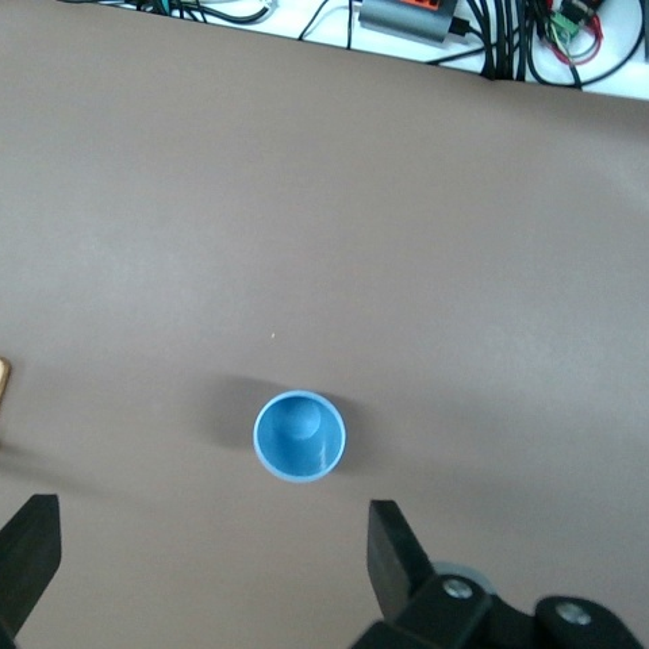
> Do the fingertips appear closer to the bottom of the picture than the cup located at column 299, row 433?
Yes.
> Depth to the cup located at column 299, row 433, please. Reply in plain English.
Close to 55.3cm.
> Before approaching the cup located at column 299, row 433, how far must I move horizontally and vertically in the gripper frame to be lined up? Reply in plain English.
The gripper should go 6.4cm to the right and 8.0cm down.
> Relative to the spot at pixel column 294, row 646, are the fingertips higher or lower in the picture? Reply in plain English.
In the picture, the fingertips appear higher than the spot at pixel column 294, row 646.
